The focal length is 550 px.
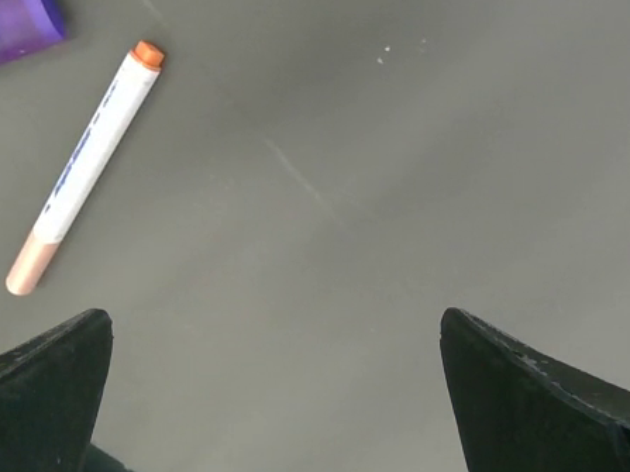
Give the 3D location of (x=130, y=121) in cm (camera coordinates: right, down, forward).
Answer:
(-7.3, -4.5, 21.5)

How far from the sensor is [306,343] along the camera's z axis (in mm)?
282

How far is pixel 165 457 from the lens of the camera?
0.300 meters

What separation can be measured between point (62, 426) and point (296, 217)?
0.153 metres

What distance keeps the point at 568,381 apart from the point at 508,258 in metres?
0.189

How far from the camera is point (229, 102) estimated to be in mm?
224

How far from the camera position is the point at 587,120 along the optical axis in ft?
0.831

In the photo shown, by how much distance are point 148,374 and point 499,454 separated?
0.205 metres

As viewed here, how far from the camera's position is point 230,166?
0.772ft

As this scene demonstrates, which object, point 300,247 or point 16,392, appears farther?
point 300,247

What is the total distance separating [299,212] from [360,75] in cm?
6.4

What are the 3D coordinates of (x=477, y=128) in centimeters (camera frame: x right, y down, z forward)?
(7.1, -4.7, 24.7)

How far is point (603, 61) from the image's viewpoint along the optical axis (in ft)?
0.795

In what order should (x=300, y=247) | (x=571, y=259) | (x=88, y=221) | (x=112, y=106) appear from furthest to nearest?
1. (x=571, y=259)
2. (x=300, y=247)
3. (x=88, y=221)
4. (x=112, y=106)

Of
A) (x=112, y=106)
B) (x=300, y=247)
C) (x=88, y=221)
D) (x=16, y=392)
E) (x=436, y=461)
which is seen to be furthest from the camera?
(x=436, y=461)

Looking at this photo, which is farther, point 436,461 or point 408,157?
point 436,461

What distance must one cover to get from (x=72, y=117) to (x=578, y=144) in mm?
221

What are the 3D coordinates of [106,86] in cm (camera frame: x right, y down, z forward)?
(-8.2, -5.9, 21.3)

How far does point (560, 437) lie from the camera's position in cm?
8.8

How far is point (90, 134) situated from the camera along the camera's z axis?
0.696ft

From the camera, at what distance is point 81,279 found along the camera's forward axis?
0.246m

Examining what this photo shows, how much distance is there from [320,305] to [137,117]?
0.402 feet

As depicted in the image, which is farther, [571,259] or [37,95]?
[571,259]
